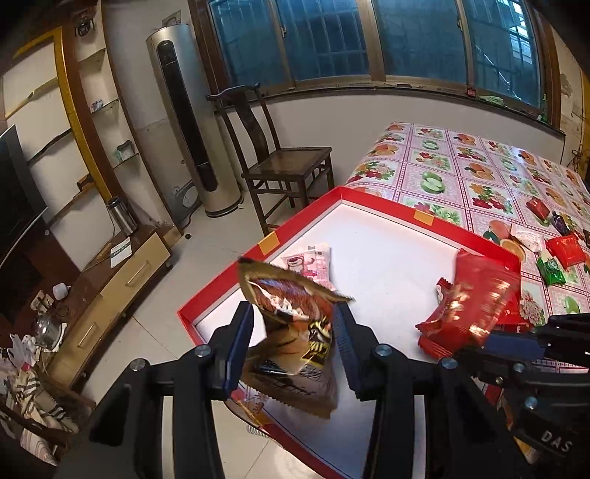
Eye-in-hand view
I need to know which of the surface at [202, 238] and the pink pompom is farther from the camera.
I can't spot any pink pompom.
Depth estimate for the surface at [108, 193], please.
It's roughly 119.0 cm from the lens.
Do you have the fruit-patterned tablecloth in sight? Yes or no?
yes
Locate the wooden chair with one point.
[280, 162]
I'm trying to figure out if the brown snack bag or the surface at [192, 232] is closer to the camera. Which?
the brown snack bag
